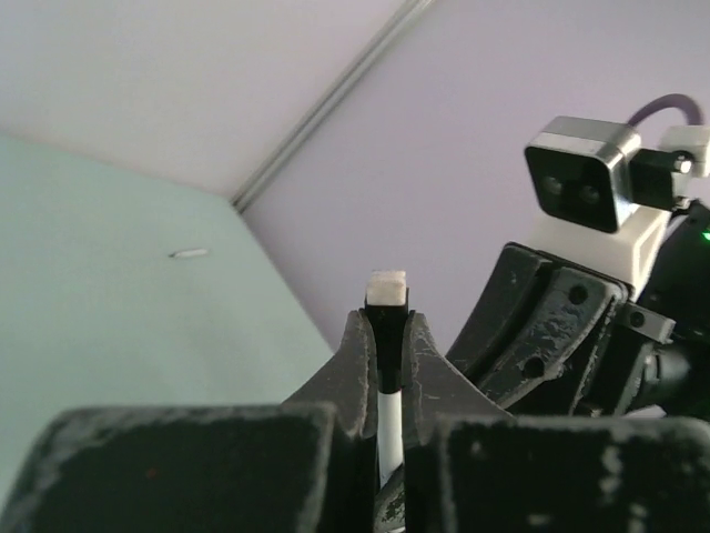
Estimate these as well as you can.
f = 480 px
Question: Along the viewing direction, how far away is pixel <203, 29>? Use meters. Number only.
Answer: 0.717

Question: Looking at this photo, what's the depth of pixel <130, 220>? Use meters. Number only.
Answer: 0.720

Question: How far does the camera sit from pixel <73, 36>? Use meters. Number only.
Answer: 0.628

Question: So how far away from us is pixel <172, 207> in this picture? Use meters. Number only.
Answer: 0.831

